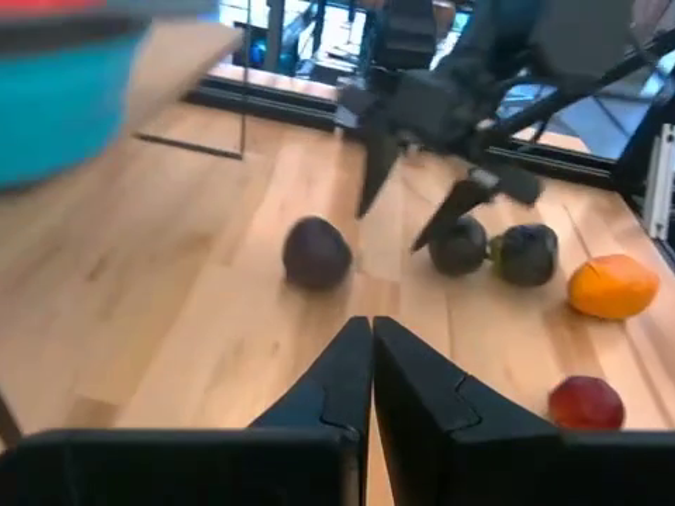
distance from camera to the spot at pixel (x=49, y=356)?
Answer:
It's roughly 12.2 in from the lens.
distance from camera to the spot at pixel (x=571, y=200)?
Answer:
It's roughly 24.6 in from the lens.
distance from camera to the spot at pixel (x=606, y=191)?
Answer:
It's roughly 26.0 in from the lens.
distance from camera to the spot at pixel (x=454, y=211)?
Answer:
It's roughly 14.5 in from the lens.
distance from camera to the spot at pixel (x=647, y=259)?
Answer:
It's roughly 21.2 in from the lens.
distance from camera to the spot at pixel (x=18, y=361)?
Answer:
It's roughly 11.9 in from the lens.
